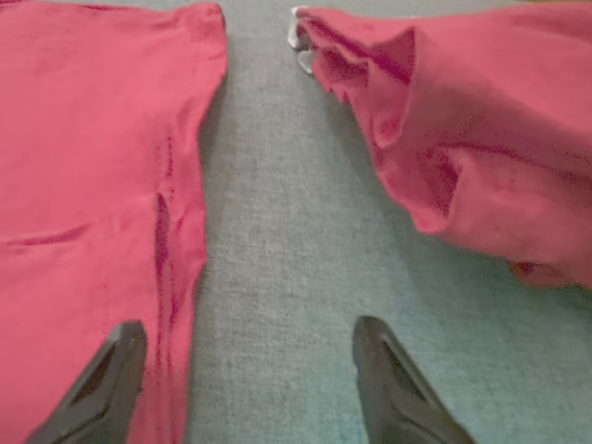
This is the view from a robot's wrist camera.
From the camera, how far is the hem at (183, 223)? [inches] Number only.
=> 5.9
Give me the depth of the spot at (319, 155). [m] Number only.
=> 0.188
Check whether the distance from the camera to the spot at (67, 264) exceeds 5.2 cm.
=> Yes
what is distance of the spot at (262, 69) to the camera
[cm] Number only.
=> 22.7
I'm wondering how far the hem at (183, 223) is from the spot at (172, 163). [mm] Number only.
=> 22
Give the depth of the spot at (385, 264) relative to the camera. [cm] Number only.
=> 15.6
